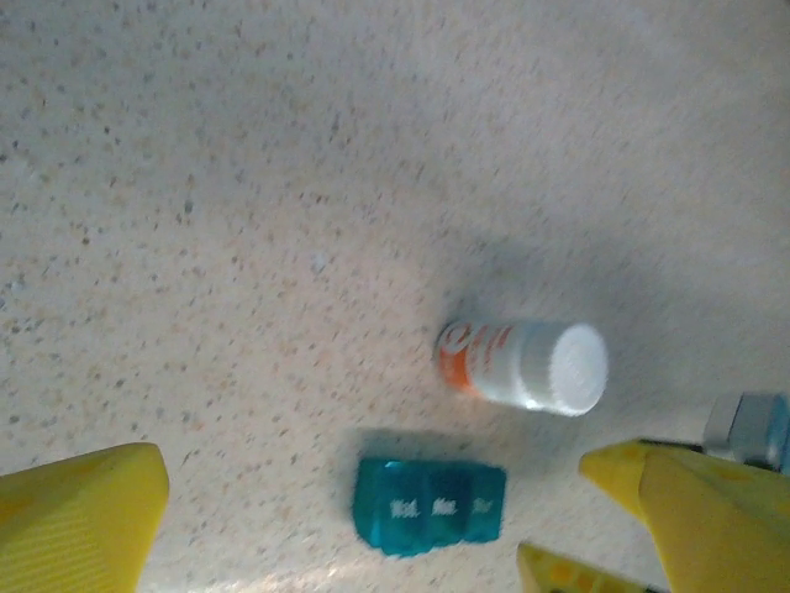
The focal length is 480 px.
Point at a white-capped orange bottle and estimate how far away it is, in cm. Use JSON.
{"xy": [533, 365], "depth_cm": 21.3}
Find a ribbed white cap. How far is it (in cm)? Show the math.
Pixel: (563, 361)
Endpoints: (564, 324), (564, 414)
Size in pixels = 414 - 324 = 90 px
Actual size ≈ 4.0 cm
Depth = focal length * actual size / size in pixels = 480 * 4.0 / 90 = 21.3 cm
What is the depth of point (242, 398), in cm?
21.6
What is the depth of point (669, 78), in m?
0.425
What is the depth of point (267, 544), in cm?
21.9
